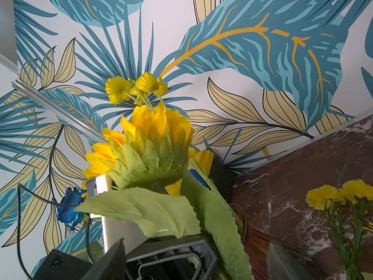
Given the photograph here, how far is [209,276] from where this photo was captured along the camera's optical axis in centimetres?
11.8

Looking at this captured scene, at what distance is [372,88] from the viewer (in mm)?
448

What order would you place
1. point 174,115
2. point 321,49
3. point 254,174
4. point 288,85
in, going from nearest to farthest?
point 174,115
point 321,49
point 288,85
point 254,174

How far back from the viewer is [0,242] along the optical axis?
0.632 meters

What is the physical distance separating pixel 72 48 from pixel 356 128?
0.876 meters

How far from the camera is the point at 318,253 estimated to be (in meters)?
0.387

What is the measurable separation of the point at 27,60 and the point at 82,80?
0.230 metres

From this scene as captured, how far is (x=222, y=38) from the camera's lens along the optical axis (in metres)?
0.496

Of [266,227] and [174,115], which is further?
[266,227]

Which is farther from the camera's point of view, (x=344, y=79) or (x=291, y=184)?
(x=291, y=184)

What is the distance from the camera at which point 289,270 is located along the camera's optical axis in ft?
0.237

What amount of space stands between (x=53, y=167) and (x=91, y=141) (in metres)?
0.183

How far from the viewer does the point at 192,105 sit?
671 millimetres

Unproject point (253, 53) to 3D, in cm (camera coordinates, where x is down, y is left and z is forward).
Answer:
(-21.0, -17.5, 49.3)

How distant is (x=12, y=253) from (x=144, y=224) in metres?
0.792

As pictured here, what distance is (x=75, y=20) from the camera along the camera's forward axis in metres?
0.598

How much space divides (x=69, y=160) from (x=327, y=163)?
0.930 m

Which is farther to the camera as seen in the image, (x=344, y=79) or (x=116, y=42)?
(x=116, y=42)

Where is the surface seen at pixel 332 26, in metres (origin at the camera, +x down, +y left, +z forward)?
(-0.228, -0.316, 0.402)

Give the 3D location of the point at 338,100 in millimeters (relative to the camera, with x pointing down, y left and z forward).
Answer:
(-96, -404, 493)

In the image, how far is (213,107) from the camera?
2.123 feet

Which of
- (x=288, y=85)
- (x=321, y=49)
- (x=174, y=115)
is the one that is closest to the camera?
(x=174, y=115)

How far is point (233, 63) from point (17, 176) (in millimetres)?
833
